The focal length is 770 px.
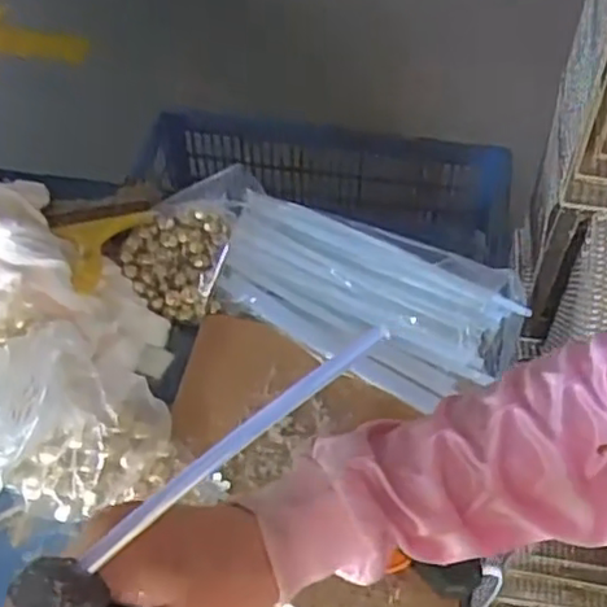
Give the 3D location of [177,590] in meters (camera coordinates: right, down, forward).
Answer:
(-0.053, 0.119, 0.309)

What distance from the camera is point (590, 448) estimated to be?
36.5 cm

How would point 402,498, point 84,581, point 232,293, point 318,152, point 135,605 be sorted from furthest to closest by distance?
point 318,152 > point 232,293 > point 402,498 > point 135,605 > point 84,581

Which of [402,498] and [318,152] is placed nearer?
[402,498]

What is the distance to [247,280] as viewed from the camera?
909 mm

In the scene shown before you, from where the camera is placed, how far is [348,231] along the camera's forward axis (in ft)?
3.113

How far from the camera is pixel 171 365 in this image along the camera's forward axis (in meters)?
0.851

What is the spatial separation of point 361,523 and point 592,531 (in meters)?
0.143

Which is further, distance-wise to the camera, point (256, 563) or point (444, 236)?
point (444, 236)

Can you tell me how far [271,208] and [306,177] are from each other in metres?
0.813

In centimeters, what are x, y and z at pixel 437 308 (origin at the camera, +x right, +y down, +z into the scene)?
(15.2, 0.6, 87.1)

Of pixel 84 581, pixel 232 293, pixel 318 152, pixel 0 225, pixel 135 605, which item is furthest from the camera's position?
pixel 318 152

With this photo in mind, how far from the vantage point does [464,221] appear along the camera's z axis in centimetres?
180.1

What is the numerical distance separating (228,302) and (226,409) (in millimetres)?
138

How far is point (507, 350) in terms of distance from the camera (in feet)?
3.025

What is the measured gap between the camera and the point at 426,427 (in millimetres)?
364

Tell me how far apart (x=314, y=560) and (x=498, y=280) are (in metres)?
0.582

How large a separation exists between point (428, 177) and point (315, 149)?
0.266 metres

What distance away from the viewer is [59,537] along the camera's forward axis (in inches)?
29.01

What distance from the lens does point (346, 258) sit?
3.012 ft

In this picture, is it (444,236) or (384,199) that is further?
(384,199)

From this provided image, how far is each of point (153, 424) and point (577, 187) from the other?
1.875ft

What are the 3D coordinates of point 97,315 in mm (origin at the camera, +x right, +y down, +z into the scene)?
(-208, 15, 808)
